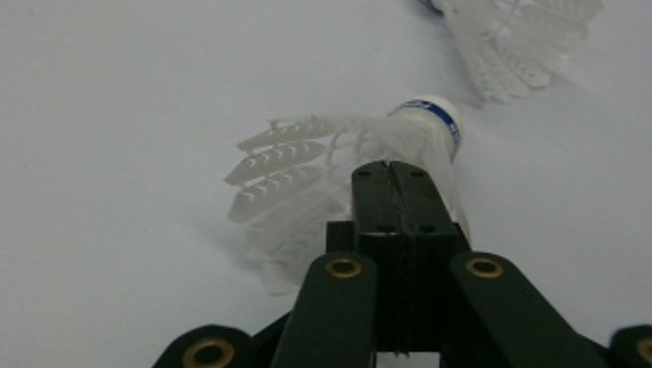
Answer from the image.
**which one is more distant the spot at column 571, row 126 or the spot at column 207, row 203**
The spot at column 571, row 126.

**Give the depth of the spot at column 649, row 20 relative to the camera.**
225 millimeters.

**What's the distance from my viewpoint to the pale table @ column 108, row 82?**
156 millimeters.

**What is the direct line distance between the spot at column 207, row 203 and the pale table @ column 108, row 82?**
62 millimeters.

**I want to know how far the spot at column 346, row 84 is from the camera.**
171 millimeters.

**Does the spot at column 205, row 58 sit beyond the 80 millimeters mark from the camera?**
Yep.

**From the camera, how far is the spot at column 380, row 191?**
92 millimeters.

